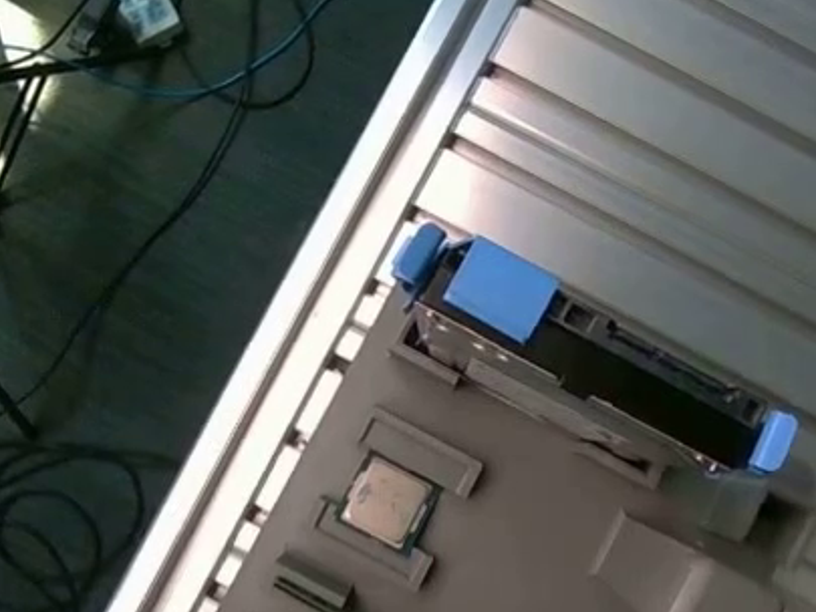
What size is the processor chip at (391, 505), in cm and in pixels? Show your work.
Physical size: about 3.5 cm
Edges: (351, 485), (422, 520)
Apparent size = sqrt((422 - 351)^2 + (520 - 485)^2) = 79 px
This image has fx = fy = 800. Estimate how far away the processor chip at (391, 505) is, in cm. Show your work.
Distance = focal length * physical size / apparent size = 800 * 3.5 / 79 = 35.4 cm
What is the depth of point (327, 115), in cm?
122.2
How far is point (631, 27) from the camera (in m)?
0.386
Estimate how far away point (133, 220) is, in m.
1.210
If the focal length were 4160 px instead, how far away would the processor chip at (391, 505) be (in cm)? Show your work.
Distance = focal length * physical size / apparent size = 4160 * 3.5 / 79 = 184.3 cm
